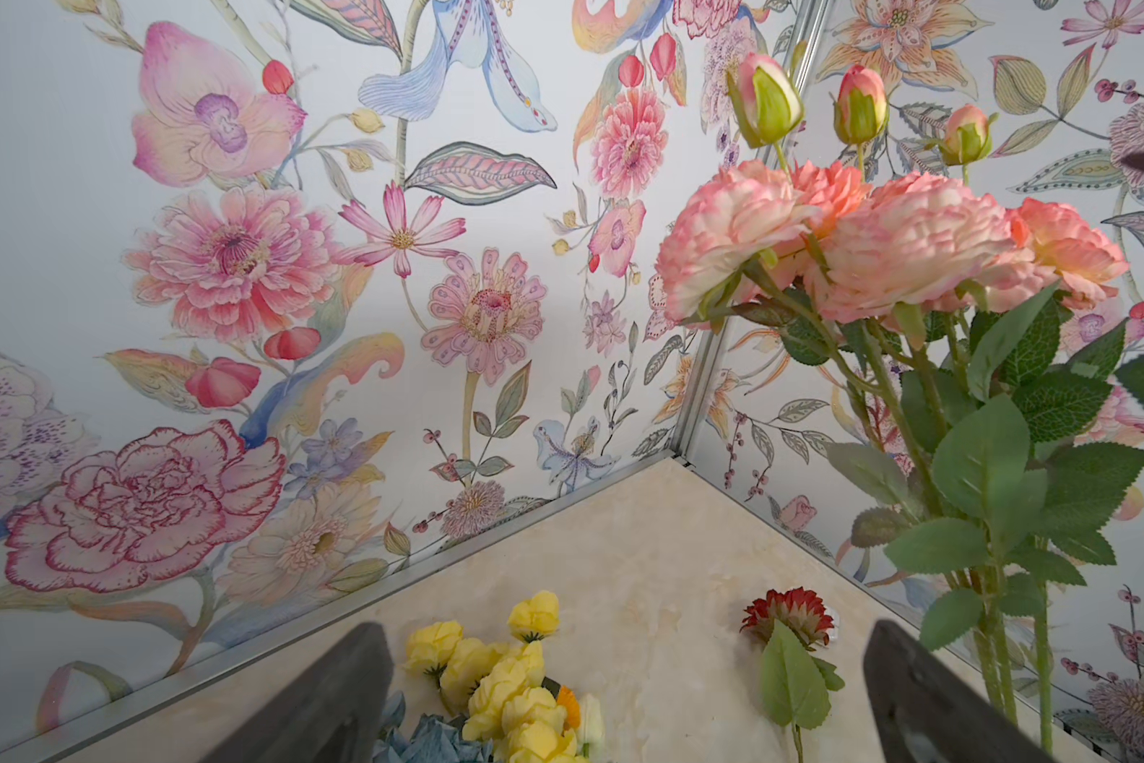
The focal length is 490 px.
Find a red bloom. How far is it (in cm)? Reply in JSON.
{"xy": [796, 607], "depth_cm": 56.6}
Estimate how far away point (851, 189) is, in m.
0.234
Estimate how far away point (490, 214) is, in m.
0.479
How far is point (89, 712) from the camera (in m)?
0.389
